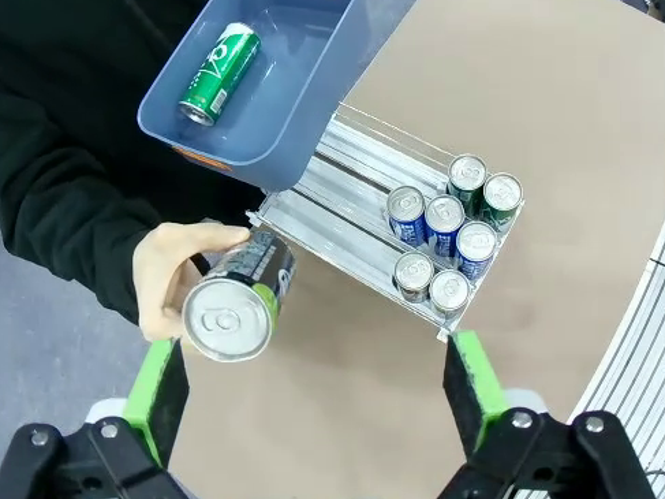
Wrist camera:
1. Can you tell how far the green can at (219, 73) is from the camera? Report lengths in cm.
roughly 57.8 centimeters
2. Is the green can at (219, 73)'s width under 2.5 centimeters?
no
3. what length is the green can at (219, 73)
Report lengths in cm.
roughly 13.5 centimeters
